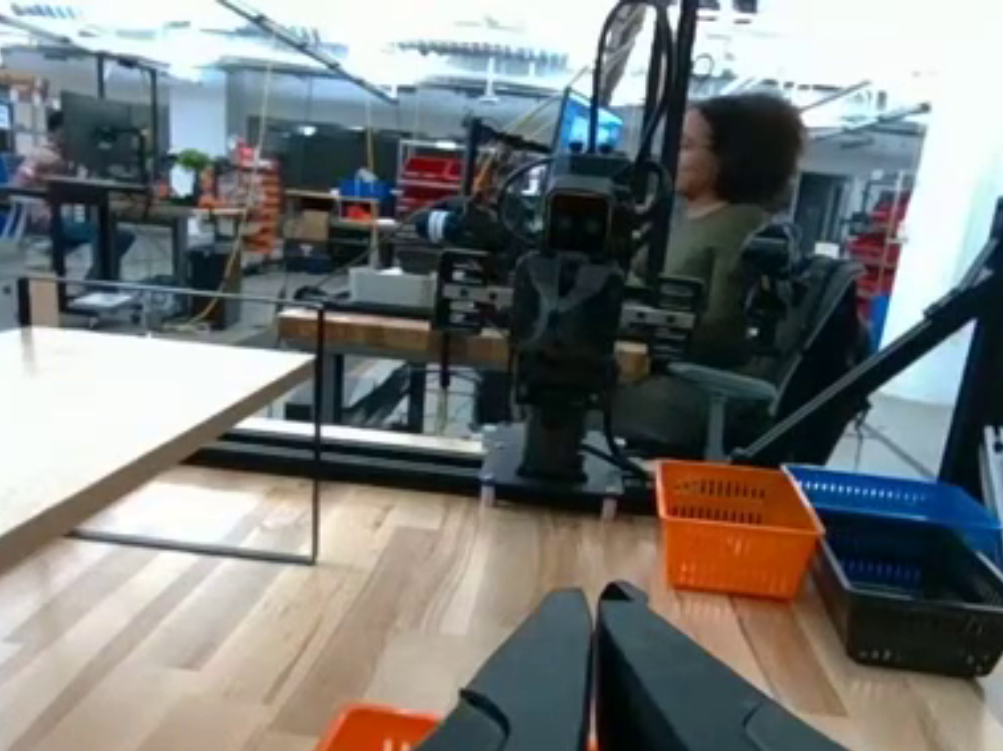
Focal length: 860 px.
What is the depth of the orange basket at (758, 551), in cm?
60.0
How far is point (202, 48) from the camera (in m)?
3.859
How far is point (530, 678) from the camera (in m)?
0.077
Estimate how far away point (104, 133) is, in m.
3.876
